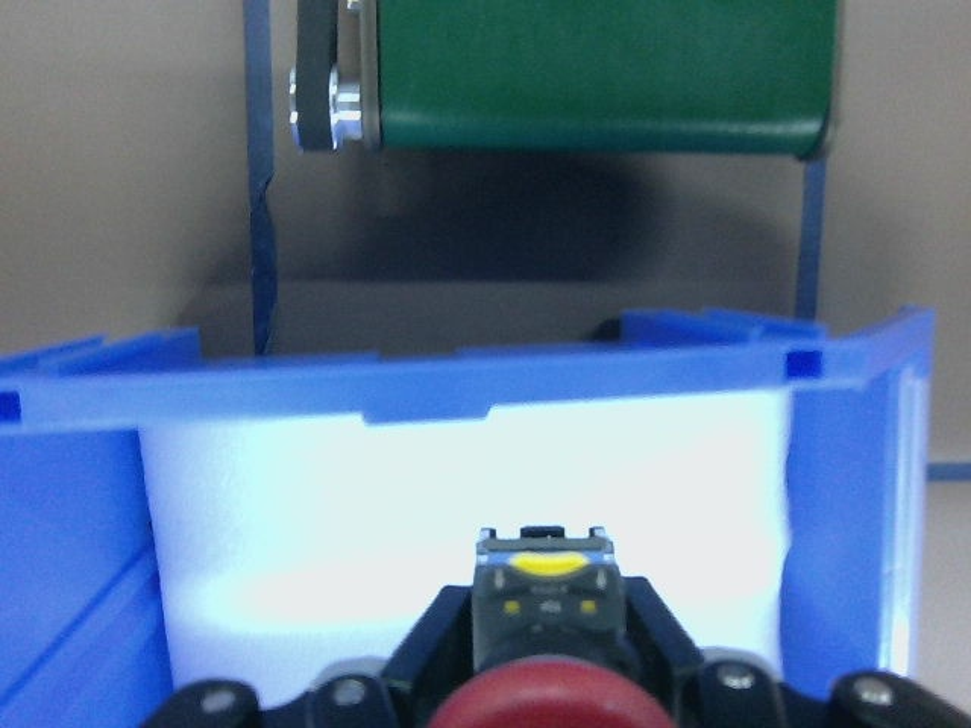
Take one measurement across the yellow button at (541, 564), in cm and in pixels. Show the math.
True size ≈ 1.6 cm
Edges: (510, 564), (586, 564)
Size in pixels = 586 − 510 = 76 px
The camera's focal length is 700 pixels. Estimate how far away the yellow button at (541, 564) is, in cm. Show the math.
Distance = focal length × true size / size in pixels = 700 × 1.6 / 76 = 14.7 cm
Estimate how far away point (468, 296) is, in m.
0.300
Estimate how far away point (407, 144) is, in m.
0.228
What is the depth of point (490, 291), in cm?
30.1
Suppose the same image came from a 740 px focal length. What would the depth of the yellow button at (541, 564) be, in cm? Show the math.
Distance = focal length × true size / size in pixels = 740 × 1.6 / 76 = 15.6 cm
